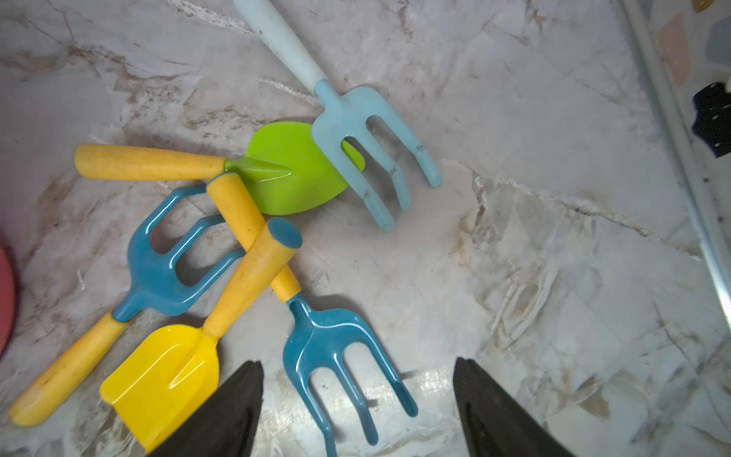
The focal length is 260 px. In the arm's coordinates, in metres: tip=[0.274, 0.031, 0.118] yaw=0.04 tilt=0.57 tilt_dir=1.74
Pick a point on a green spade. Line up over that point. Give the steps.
Green spade: at (293, 170)
Spot straight below the gripper: (372, 311)
Gap right in the picture ≈ -0.064 m
Gap up in the picture ≈ 0.105 m
Picture right, in the arm's axes = (cos(yaw), sin(yaw)) = (cos(0.04), sin(0.04)) = (0.999, 0.040)
Picture up, in the arm's axes = (-sin(yaw), cos(yaw)) = (-0.040, 0.999)
Move = gap right × picture right + gap up × picture up = -0.064 × (0.999, 0.040) + 0.105 × (-0.040, 0.999) = (-0.068, 0.102) m
Target = tip + move = (0.274, 0.031) + (-0.068, 0.102) = (0.206, 0.133) m
Distance to move = √((-0.068)² + 0.102²) = 0.123 m
Already lined up (within 0.02 m)? 0.123 ≥ 0.02, so no
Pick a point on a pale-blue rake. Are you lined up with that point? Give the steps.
Pale-blue rake: at (356, 119)
Spot straight below the gripper: (372, 311)
Gap right in the picture ≈ -0.012 m
Gap up in the picture ≈ 0.139 m
Picture right, in the arm's axes = (cos(yaw), sin(yaw)) = (cos(0.04), sin(0.04)) = (0.999, 0.040)
Picture up, in the arm's axes = (-sin(yaw), cos(yaw)) = (-0.040, 0.999)
Move = gap right × picture right + gap up × picture up = -0.012 × (0.999, 0.040) + 0.139 × (-0.040, 0.999) = (-0.018, 0.138) m
Target = tip + move = (0.274, 0.031) + (-0.018, 0.138) = (0.256, 0.169) m
Distance to move = √((-0.018)² + 0.138²) = 0.139 m
Lined up (within 0.02 m)? 0.139 ≥ 0.02, so no
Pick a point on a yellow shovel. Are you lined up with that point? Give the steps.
Yellow shovel: at (166, 380)
Spot straight below the gripper: (372, 311)
Gap right in the picture ≈ -0.166 m
Gap up in the picture ≈ -0.053 m
Picture right, in the arm's axes = (cos(yaw), sin(yaw)) = (cos(0.04), sin(0.04)) = (0.999, 0.040)
Picture up, in the arm's axes = (-sin(yaw), cos(yaw)) = (-0.040, 0.999)
Move = gap right × picture right + gap up × picture up = -0.166 × (0.999, 0.040) + (-0.053) × (-0.040, 0.999) = (-0.164, -0.060) m
Target = tip + move = (0.274, 0.031) + (-0.164, -0.060) = (0.110, -0.029) m
Distance to move = √((-0.164)² + (-0.060)²) = 0.175 m
Lined up (within 0.02 m)? 0.175 ≥ 0.02, so no
